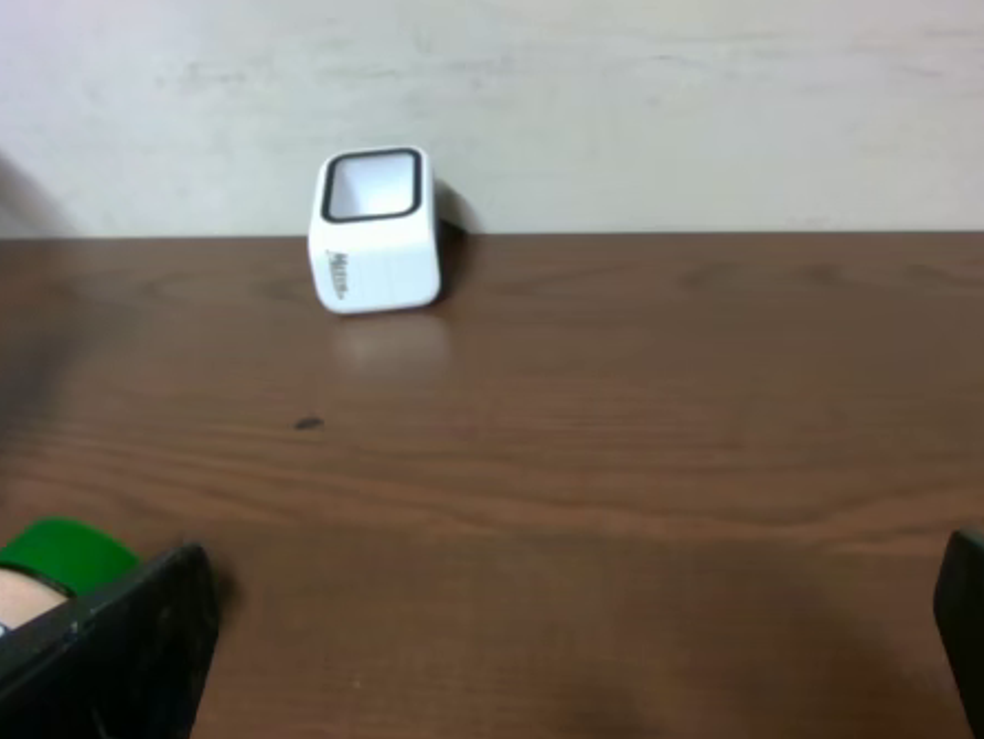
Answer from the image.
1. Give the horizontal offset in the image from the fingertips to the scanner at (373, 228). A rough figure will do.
Left 134 mm.
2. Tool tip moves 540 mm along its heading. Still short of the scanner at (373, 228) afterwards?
No.
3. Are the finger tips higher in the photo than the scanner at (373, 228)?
No.
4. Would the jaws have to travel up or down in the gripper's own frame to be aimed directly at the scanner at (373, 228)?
Down.
